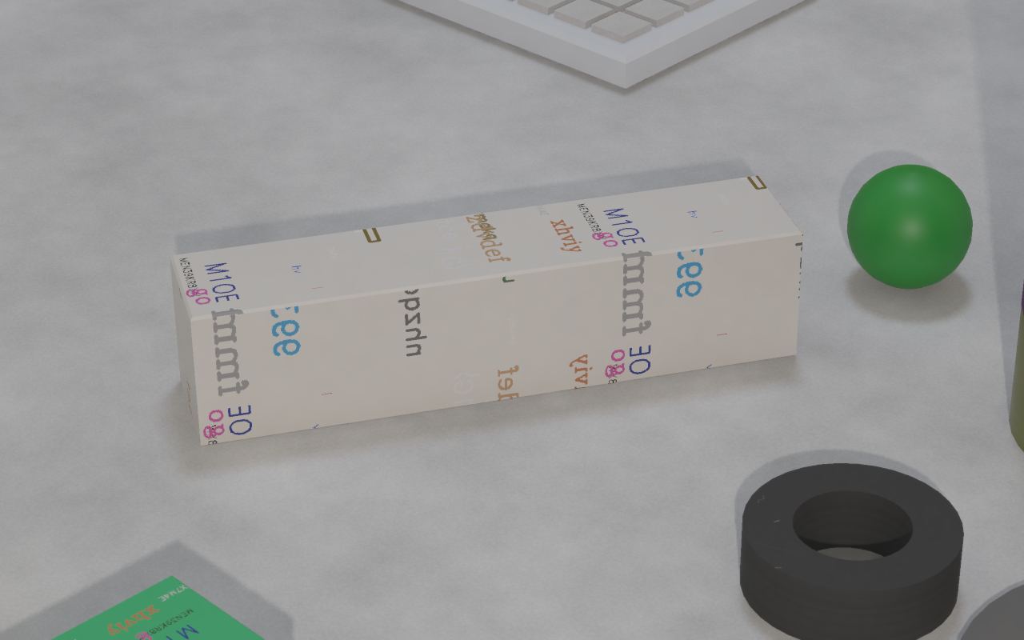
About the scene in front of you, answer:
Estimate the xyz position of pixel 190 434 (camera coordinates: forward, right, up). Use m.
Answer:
(0.764, -0.095, -0.034)

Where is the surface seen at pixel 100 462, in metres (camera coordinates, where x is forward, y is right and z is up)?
(0.751, -0.120, -0.041)

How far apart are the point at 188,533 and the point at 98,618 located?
98mm

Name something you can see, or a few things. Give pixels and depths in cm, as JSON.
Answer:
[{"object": "box", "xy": [484, 307], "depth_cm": 75.9}]

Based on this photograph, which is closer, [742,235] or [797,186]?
[742,235]

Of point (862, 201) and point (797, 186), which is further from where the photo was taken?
point (797, 186)

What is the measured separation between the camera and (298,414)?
0.761 m

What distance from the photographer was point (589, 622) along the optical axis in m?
0.685

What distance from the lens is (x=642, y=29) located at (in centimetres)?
96.8

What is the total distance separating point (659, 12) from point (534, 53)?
0.050 metres

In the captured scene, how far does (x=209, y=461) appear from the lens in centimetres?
75.2

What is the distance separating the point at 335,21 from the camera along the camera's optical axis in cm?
101.6

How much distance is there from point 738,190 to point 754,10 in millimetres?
219

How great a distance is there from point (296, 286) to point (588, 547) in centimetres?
11.6

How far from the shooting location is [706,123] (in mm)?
937

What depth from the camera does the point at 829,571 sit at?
0.672m

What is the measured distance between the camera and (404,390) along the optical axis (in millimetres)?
767

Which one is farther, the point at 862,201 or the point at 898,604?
the point at 862,201
